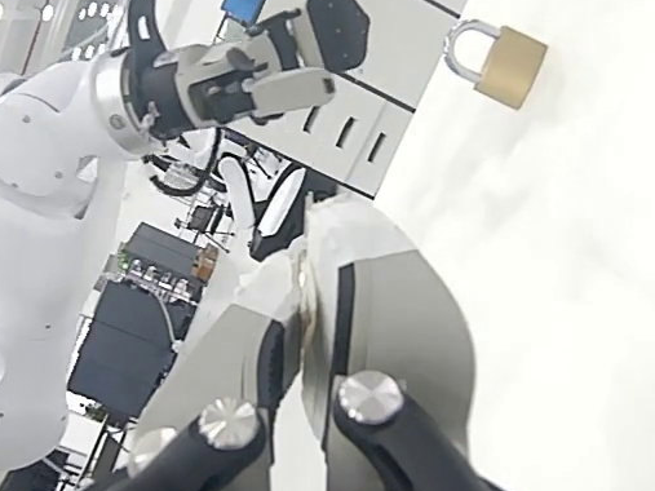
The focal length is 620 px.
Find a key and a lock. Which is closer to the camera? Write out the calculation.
Key: at (306, 287), depth ≈ 11.3 cm
Lock: at (501, 66), depth ≈ 39.9 cm
Depths: 11.3 < 39.9
Closer to the camera: key
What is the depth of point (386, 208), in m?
0.591
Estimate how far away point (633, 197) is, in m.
0.258
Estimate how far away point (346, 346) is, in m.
0.101
